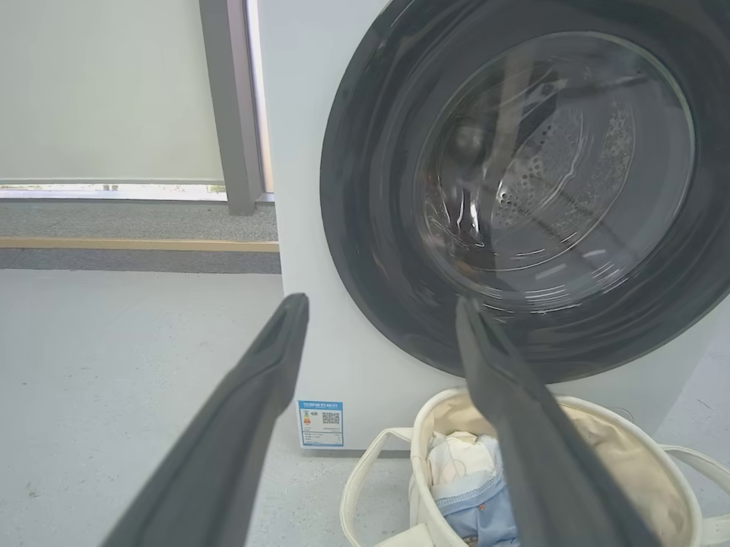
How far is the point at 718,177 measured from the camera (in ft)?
1.152

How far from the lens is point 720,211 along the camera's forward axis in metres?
0.365

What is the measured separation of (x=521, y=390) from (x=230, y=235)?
1337mm

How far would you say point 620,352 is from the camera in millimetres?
446

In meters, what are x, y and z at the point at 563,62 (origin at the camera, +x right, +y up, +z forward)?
(0.194, 0.207, 0.344)

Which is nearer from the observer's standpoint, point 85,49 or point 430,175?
point 430,175

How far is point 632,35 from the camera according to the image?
314 mm

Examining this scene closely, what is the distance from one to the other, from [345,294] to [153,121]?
123.9 centimetres

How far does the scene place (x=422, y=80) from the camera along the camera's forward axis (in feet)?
1.100

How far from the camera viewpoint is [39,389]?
0.809 metres

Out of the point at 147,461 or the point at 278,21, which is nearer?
the point at 278,21

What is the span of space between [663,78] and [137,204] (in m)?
1.471

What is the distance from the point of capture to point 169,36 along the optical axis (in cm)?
118.7

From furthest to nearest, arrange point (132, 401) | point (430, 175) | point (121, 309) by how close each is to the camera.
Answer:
point (121, 309)
point (132, 401)
point (430, 175)

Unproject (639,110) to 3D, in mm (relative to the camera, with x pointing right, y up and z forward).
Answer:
(284, 169, 359)

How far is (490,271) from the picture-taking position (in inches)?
18.60

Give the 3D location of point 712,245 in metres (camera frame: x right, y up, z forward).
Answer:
(0.386, 0.031, 0.381)

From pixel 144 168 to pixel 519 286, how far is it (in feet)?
4.687

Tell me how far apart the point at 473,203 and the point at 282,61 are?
253 mm

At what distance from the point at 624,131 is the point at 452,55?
21.2cm

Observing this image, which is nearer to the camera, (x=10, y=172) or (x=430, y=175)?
(x=430, y=175)

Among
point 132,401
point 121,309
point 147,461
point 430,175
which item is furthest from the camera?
point 121,309

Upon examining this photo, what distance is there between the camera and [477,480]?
16.57 inches
